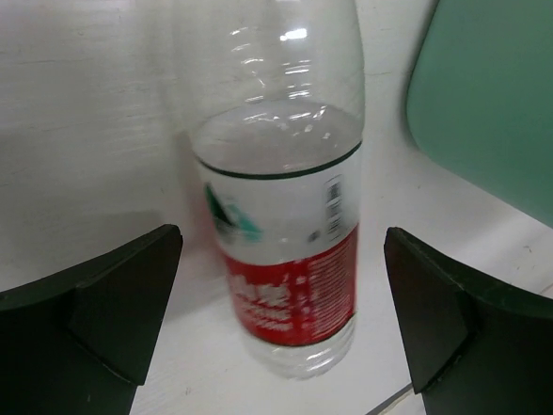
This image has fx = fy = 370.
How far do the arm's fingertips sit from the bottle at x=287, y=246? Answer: 1 in
